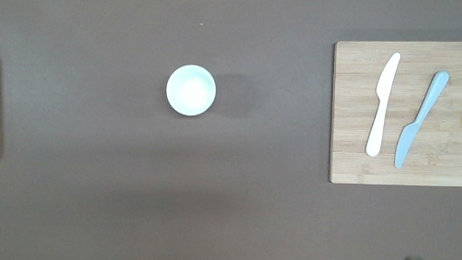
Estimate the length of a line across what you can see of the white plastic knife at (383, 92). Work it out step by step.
Real span ≈ 16.9 cm
Opposite edges: (370, 156), (392, 54)
Apparent span = √((392 − 370)² + (156 − 54)²) = 104 px
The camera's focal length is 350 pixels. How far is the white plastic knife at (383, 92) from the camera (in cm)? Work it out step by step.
Distance from the camera = focal length × real span / apparent span = 350 × 16.9 / 104 = 56.9 cm
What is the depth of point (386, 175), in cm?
59.2
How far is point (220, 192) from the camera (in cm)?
62.8
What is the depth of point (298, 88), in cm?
60.1
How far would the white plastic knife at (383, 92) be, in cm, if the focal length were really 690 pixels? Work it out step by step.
Distance from the camera = focal length × real span / apparent span = 690 × 16.9 / 104 = 112.1 cm
